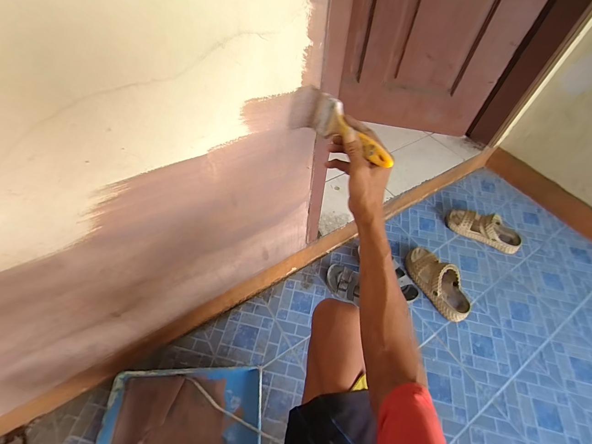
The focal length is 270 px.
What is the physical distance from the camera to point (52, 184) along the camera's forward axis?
0.326 metres

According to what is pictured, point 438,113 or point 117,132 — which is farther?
point 438,113

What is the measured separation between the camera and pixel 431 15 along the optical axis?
0.916 metres

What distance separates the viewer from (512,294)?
0.902 metres

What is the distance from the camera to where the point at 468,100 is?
1.098m

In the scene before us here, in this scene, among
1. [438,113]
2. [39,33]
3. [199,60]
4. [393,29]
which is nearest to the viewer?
[39,33]

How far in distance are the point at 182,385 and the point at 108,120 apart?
26.82 inches

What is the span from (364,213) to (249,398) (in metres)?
0.591

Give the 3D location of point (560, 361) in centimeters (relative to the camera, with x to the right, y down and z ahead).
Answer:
(79.9, 42.1, 80.1)

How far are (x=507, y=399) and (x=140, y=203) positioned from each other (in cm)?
103.5

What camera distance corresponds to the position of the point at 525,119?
115.1 cm

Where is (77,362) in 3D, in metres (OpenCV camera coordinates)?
(-0.504, 0.324, 0.613)

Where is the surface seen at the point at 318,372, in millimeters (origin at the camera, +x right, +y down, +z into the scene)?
(41, 277, 488)

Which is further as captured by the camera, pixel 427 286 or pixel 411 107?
pixel 411 107

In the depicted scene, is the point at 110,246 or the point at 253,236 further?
the point at 253,236

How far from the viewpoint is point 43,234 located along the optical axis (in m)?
0.365

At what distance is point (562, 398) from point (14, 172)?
1285 millimetres

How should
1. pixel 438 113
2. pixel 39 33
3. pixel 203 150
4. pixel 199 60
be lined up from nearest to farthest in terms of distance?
pixel 39 33 < pixel 199 60 < pixel 203 150 < pixel 438 113

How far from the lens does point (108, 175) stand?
357 millimetres

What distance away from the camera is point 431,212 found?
43.38 inches

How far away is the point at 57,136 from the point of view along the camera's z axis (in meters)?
0.296

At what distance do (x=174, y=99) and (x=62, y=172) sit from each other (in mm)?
162

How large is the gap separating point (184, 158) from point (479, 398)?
0.951m
